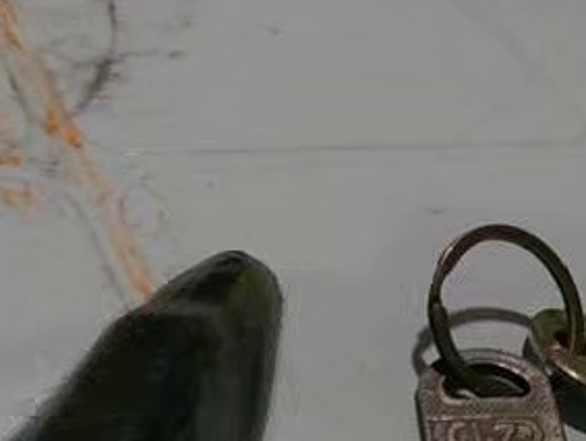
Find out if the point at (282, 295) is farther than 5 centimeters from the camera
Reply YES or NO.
YES
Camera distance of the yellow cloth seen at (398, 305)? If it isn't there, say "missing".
missing
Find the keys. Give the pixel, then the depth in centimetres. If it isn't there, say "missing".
(520, 417), 11.0 centimeters
